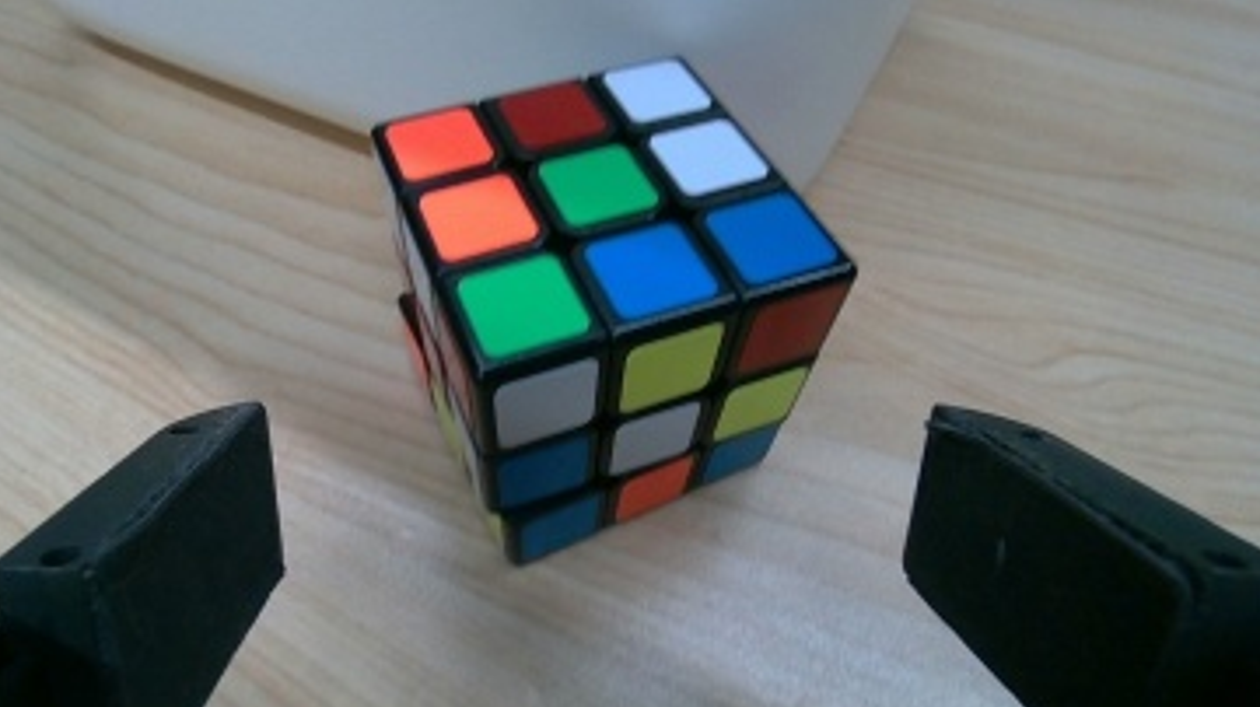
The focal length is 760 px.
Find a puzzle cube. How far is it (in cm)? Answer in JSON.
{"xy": [628, 267], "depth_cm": 10.4}
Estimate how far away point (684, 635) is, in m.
0.133
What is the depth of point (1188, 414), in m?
0.157
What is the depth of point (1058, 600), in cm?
7.3
